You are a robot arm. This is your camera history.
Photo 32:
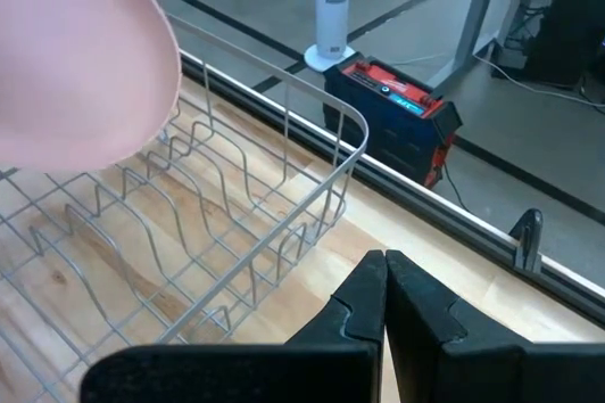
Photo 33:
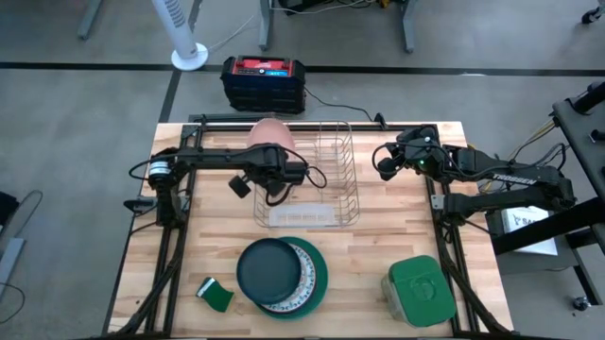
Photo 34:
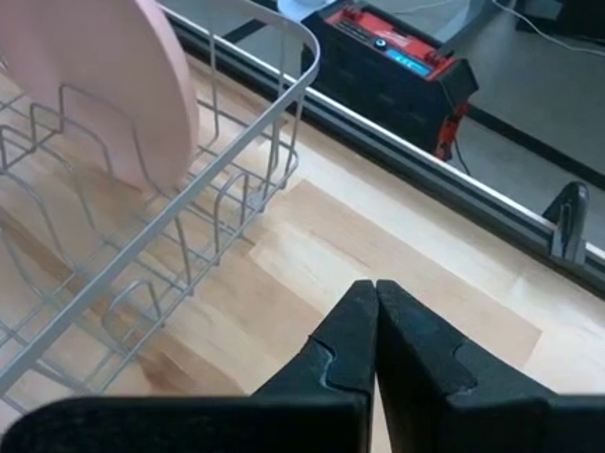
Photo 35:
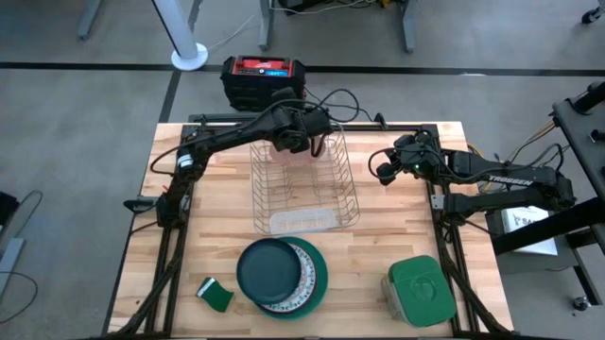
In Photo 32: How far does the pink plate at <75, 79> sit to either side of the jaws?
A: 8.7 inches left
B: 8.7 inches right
A
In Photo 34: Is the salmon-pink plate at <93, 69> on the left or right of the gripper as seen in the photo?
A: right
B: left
B
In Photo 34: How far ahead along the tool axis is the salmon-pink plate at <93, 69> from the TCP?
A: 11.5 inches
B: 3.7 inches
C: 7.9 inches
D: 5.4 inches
C
